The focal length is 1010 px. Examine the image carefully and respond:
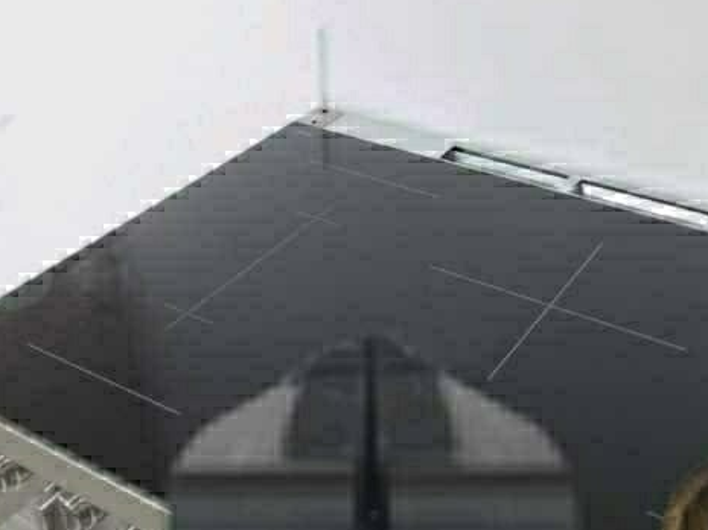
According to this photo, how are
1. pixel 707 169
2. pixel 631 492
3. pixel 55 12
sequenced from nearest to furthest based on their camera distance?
pixel 631 492 < pixel 707 169 < pixel 55 12

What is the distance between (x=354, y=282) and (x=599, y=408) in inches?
9.30

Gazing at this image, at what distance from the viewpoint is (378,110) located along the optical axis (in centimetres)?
108.9

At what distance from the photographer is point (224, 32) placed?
113.6 cm

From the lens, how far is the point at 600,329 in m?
0.79

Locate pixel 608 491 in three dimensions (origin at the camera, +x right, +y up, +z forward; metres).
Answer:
(0.164, -0.146, 0.642)

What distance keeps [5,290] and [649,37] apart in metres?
0.59

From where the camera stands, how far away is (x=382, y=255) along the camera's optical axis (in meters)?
0.88

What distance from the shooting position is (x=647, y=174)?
0.97m

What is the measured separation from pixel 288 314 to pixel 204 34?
0.47 m

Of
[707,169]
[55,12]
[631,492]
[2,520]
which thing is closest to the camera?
[631,492]

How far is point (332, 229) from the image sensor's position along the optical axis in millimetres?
915

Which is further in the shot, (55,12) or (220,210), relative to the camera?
(55,12)

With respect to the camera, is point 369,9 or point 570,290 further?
point 369,9

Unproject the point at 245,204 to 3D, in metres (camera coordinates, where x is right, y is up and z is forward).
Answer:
(-0.100, 0.056, 0.951)

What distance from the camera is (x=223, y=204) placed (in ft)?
3.12

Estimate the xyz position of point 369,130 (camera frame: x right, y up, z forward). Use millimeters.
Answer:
(16, 142, 1083)

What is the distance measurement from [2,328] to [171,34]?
0.50m

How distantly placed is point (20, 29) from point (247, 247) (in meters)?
0.58

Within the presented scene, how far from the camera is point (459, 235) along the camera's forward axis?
0.91 meters

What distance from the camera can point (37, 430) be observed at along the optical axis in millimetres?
699

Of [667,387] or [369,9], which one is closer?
[667,387]

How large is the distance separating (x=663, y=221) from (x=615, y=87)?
0.13 meters
